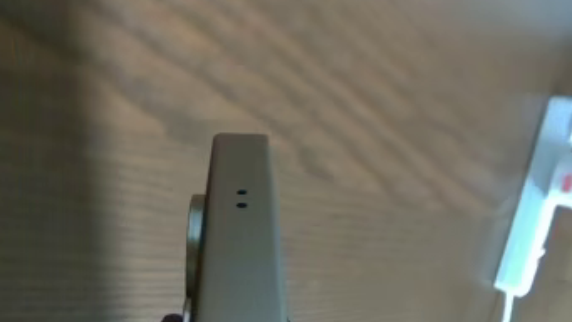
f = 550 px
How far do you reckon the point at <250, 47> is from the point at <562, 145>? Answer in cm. 46.6cm
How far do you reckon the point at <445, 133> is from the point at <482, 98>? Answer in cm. 6.5cm
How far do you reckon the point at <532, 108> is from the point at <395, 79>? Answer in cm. 30.0cm
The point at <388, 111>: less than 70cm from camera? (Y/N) Y
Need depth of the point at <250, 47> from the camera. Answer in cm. 20.2cm
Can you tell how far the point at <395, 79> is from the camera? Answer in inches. 11.9in
